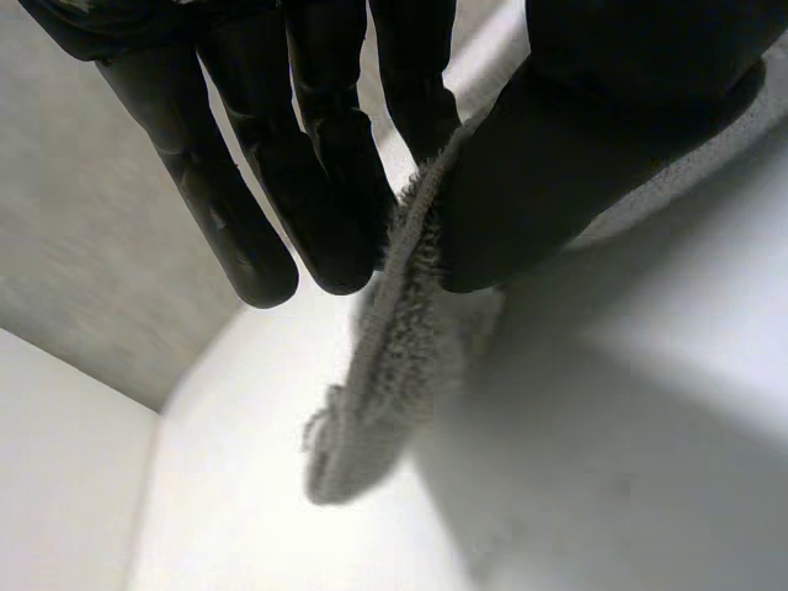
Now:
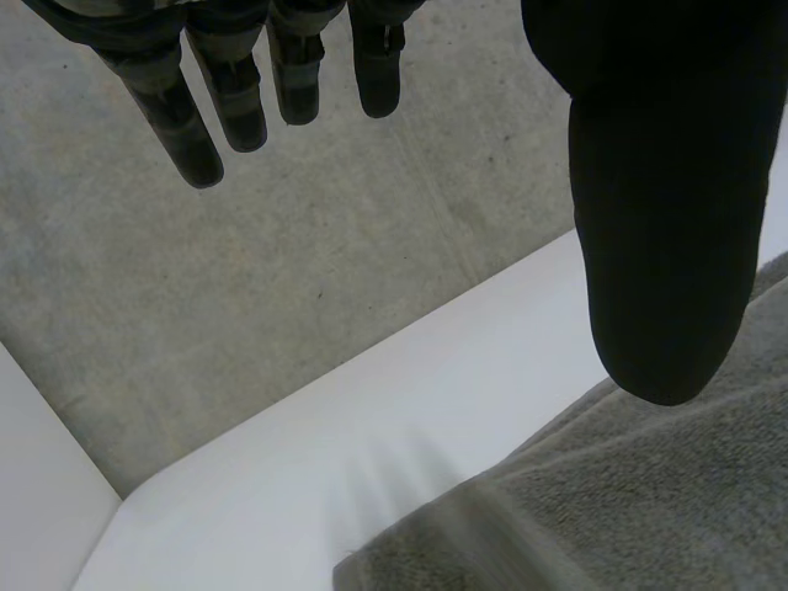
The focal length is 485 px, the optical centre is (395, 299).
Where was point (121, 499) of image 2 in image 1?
[157, 413]
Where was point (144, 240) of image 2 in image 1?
[64, 167]
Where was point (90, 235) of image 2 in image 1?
[6, 179]
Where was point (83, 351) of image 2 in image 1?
[58, 296]
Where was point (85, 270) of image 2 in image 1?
[19, 217]
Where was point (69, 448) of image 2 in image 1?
[90, 385]
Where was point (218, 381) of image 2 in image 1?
[200, 282]
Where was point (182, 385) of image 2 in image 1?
[168, 297]
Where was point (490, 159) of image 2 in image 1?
out of view
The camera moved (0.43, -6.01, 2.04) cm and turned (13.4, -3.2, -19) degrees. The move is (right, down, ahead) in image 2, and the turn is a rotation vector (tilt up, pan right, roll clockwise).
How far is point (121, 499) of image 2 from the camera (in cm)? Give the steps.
In image 1: (157, 413)
Lens distortion: small
Corrected for the turn = (157, 413) rotated by (-13.4, 3.2, 19) degrees = (132, 448)
Parallax in y = 448 - 499 = -51 px
Pixels from centre = 448 - 299 = 149 px
Depth = (focal length * move down - pixels from centre * move ahead) / parallax = (485 * (-6.01) - 149 * 2.04) / (-51) = (-2914.85 - 303.96) / (-51) = -3218.81 / (-51) = 63.1 cm
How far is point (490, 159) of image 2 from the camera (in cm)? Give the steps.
In image 1: out of view, so can't triangulate
Depth ~ 69.9 cm
